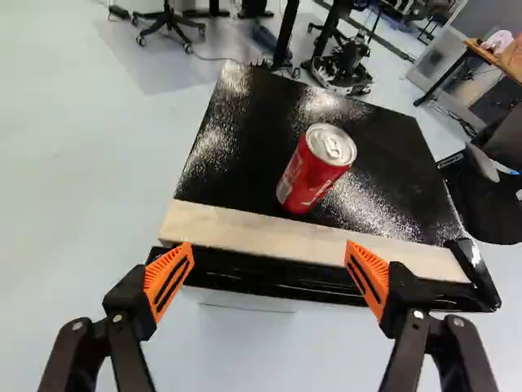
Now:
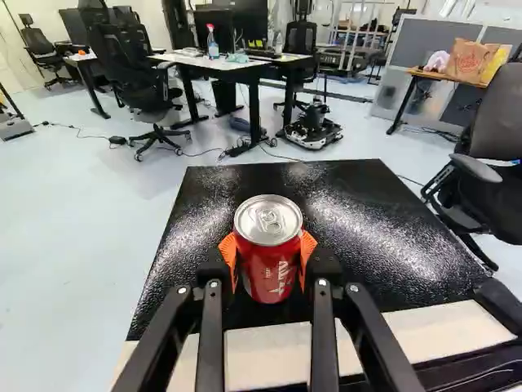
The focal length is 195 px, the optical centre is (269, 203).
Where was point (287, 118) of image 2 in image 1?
[319, 48]
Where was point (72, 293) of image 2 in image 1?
[63, 170]
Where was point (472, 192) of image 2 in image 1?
[466, 184]
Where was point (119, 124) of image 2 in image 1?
out of view
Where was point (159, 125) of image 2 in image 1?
[170, 5]
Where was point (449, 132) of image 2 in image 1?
[470, 125]
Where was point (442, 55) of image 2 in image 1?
[506, 36]
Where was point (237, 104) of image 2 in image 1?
[267, 10]
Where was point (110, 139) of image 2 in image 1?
[110, 8]
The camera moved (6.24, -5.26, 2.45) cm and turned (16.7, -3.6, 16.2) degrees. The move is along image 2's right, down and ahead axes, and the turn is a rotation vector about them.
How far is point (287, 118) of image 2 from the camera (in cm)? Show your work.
Match in image 1: (319, 48)
Lens distortion: small
Corrected for the turn = (319, 48) rotated by (-16.7, 3.6, -16.2) degrees = (291, 116)
Disparity in x = 291 - 287 = 4 px, too small to triangulate
Estimated depth ≈ 244.5 cm
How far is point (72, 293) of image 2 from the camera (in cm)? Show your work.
Match in image 1: (63, 170)
Lens distortion: too large to triangulate
Estimated depth ≈ 99.8 cm
